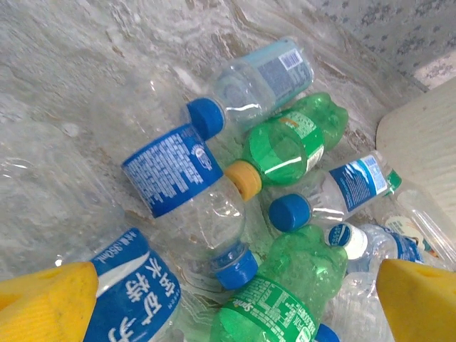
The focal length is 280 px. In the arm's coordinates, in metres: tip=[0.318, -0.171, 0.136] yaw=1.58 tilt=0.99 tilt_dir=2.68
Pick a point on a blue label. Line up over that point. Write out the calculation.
Blue label: pixel (176, 167)
Going straight down, the gripper lands at: (167, 279)
Offset right in the image ≈ 0.002 m
Offset up in the image ≈ 0.063 m
Image right, in the arm's axes = (cos(yaw), sin(yaw)) = (cos(1.58), sin(1.58)) = (-0.009, 1.000)
Image up, in the arm's axes = (-sin(yaw), cos(yaw)) = (-1.000, -0.009)
Move = offset right * image right + offset up * image up = 0.002 * (-0.009, 1.000) + 0.063 * (-1.000, -0.009) = (-0.063, 0.001) m
Target = tip + move = (0.318, -0.171) + (-0.063, 0.001) = (0.255, -0.170) m
Length of the move = sqrt((-0.063)^2 + 0.001^2) = 0.063 m
Already lined up (within 0.02 m)? 0.063 >= 0.02, so no
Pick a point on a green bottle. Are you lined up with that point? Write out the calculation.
Green bottle: pixel (279, 308)
Going straight down, the gripper lands at: (167, 279)
Offset right in the image ≈ 0.076 m
Offset up in the image ≈ -0.016 m
Image right, in the arm's axes = (cos(yaw), sin(yaw)) = (cos(1.58), sin(1.58)) = (-0.009, 1.000)
Image up, in the arm's axes = (-sin(yaw), cos(yaw)) = (-1.000, -0.009)
Move = offset right * image right + offset up * image up = 0.076 * (-0.009, 1.000) + (-0.016) * (-1.000, -0.009) = (0.015, 0.076) m
Target = tip + move = (0.318, -0.171) + (0.015, 0.076) = (0.333, -0.095) m
Length of the move = sqrt(0.015^2 + 0.076^2) = 0.077 m
Lined up (within 0.02 m)? 0.077 >= 0.02, so no
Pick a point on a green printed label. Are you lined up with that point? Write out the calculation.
Green printed label: pixel (309, 132)
Going straight down, the gripper lands at: (167, 279)
Offset right in the image ≈ 0.114 m
Offset up in the image ≈ 0.118 m
Image right, in the arm's axes = (cos(yaw), sin(yaw)) = (cos(1.58), sin(1.58)) = (-0.009, 1.000)
Image up, in the arm's axes = (-sin(yaw), cos(yaw)) = (-1.000, -0.009)
Move = offset right * image right + offset up * image up = 0.114 * (-0.009, 1.000) + 0.118 * (-1.000, -0.009) = (-0.119, 0.113) m
Target = tip + move = (0.318, -0.171) + (-0.119, 0.113) = (0.199, -0.058) m
Length of the move = sqrt((-0.119)^2 + 0.113^2) = 0.164 m
Lined up (within 0.02 m)? 0.164 >= 0.02, so no
